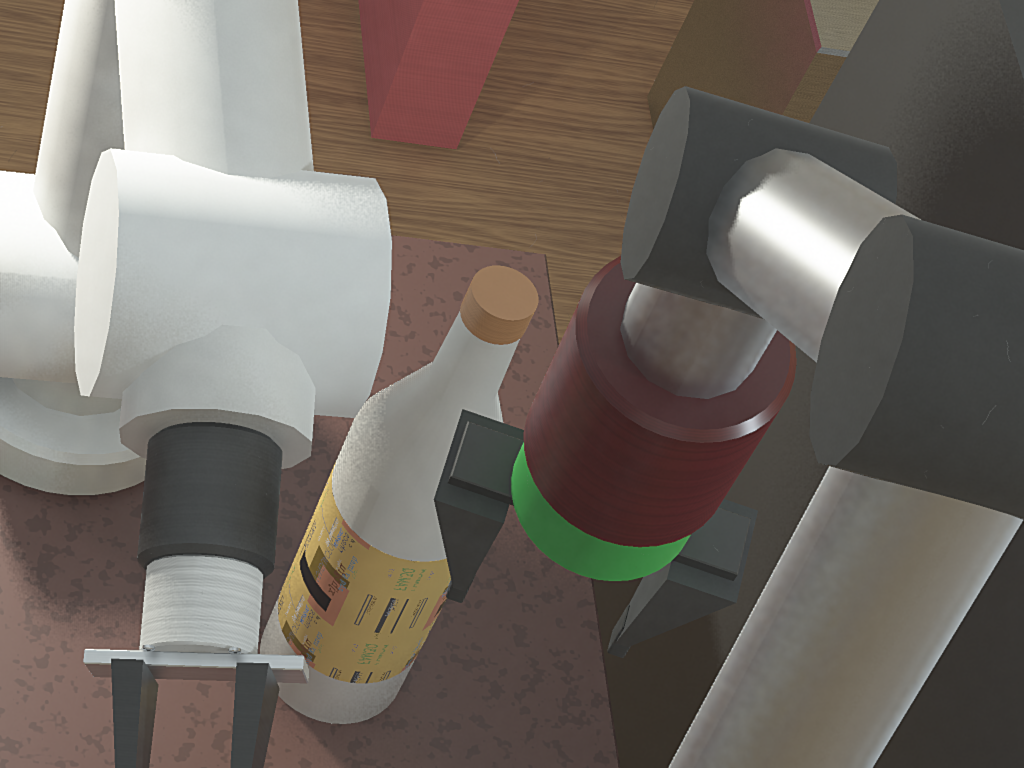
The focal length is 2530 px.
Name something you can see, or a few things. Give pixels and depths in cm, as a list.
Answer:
- bottle (387,517): 114.6 cm

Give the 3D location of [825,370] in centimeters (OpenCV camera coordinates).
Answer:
(7.2, -0.3, 57.7)

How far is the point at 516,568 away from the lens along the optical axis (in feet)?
4.503

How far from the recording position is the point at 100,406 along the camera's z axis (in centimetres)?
130.2

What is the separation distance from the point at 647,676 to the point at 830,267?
1.040 m

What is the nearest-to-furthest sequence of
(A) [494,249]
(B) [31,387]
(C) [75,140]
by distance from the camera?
(C) [75,140] → (B) [31,387] → (A) [494,249]

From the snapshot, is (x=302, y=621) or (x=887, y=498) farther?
(x=302, y=621)

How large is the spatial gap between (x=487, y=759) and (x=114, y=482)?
0.788 ft

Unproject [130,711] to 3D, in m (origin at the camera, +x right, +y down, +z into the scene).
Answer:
(-0.148, 0.127, 0.982)

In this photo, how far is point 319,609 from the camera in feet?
3.988

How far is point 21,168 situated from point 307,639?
48.87 inches

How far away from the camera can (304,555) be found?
3.994ft

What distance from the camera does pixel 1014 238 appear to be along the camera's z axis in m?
1.221

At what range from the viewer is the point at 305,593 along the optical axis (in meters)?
1.221

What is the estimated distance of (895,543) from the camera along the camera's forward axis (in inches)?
22.35

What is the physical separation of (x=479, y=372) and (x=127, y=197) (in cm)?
17.8

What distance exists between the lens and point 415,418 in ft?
3.684

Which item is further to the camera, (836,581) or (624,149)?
(624,149)
